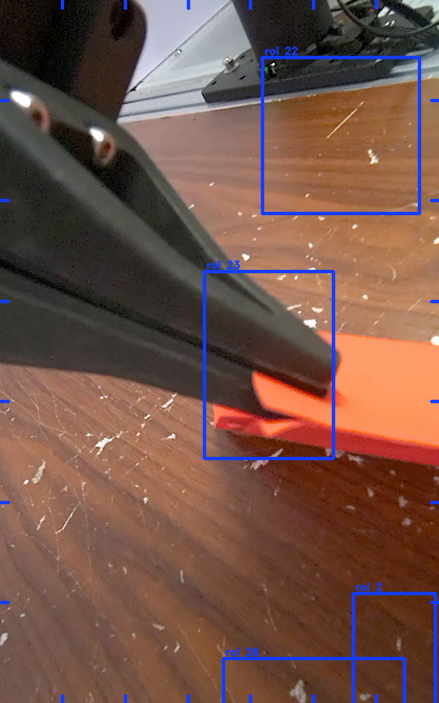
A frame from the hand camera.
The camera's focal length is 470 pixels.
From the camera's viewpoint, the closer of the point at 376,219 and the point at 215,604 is the point at 215,604.
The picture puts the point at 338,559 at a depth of 0.13 meters.
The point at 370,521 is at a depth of 0.14 meters.
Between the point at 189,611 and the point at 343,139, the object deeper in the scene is the point at 343,139.
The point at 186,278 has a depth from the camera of 0.08 meters.
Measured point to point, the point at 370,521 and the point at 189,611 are 0.06 meters apart.
